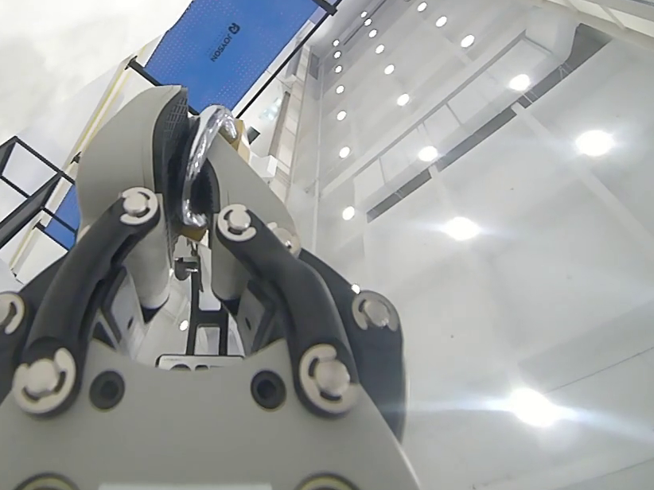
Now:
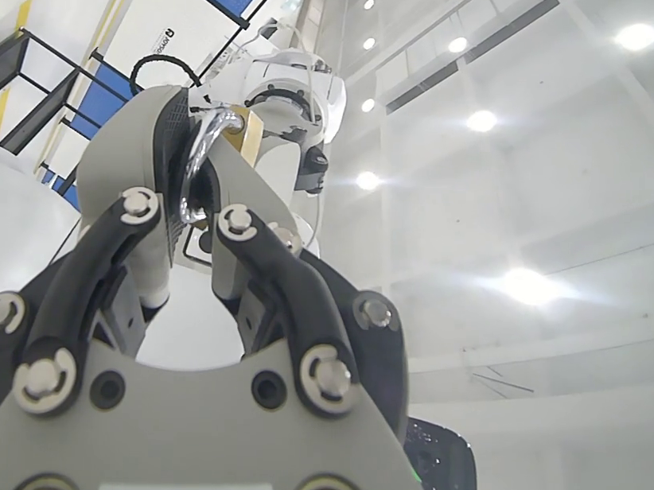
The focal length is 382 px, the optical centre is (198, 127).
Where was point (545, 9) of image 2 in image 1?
[504, 120]
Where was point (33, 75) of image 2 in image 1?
[14, 178]
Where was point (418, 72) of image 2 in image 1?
[393, 180]
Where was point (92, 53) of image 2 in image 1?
[74, 157]
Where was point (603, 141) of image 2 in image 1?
[581, 244]
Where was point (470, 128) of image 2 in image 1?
[450, 235]
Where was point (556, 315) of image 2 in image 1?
[565, 437]
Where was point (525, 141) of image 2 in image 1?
[506, 247]
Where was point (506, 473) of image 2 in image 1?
out of view
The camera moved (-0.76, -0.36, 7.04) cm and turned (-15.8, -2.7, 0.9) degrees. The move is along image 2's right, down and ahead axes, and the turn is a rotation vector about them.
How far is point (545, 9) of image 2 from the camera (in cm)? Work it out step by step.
Same point in image 1: (504, 120)
Lens distortion: too large to triangulate
Depth by eye ≈ 793.8 cm
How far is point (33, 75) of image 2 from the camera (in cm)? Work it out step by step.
Same point in image 1: (14, 178)
Lens distortion: small
Corrected for the turn = (14, 178) rotated by (15.8, 2.7, -0.9) degrees = (36, 75)
Parallax in x = 36 − 33 = 3 px, too small to triangulate
Depth by eye ≈ 300.8 cm
